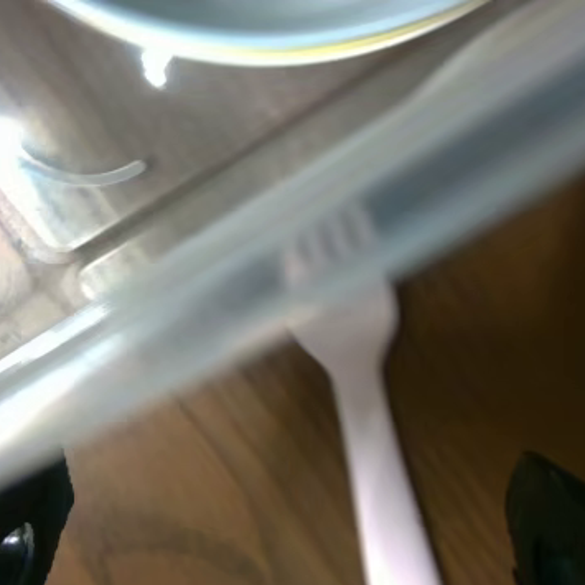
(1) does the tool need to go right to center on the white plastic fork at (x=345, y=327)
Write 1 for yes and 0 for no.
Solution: 1
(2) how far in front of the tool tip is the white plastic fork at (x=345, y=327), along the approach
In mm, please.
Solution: roughly 55 millimetres
